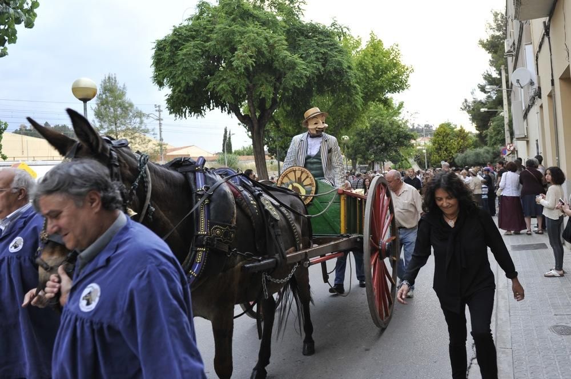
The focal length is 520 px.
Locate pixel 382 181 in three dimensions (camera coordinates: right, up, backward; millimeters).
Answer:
(1126, 89, -5996)

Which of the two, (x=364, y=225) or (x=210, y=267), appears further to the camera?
(x=364, y=225)

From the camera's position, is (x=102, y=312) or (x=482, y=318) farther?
(x=482, y=318)

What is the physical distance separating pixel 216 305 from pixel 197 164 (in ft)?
3.35

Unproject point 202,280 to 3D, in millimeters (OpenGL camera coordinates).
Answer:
(-542, -595, -3385)

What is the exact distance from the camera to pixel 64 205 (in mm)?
1631

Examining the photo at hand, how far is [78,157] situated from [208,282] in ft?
4.46

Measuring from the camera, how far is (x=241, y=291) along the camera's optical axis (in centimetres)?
402

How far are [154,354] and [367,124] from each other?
111 ft

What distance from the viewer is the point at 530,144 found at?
73.4ft

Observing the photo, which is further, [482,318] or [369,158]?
[369,158]

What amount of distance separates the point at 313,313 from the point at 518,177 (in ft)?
26.4

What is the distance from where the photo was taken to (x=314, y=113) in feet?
20.7

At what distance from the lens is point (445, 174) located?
12.5 ft

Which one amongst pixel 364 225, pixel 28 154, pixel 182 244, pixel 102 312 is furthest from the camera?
pixel 28 154

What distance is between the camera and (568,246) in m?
9.69

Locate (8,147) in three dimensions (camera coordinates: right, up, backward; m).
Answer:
(-33.84, 5.12, -63.28)

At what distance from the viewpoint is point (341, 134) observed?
1222 inches

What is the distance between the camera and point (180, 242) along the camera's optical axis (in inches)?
132

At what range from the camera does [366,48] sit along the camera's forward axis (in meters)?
34.4

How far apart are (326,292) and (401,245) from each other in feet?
5.55

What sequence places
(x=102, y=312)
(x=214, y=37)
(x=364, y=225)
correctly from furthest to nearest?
(x=214, y=37)
(x=364, y=225)
(x=102, y=312)

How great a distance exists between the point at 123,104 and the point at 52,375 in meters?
51.1
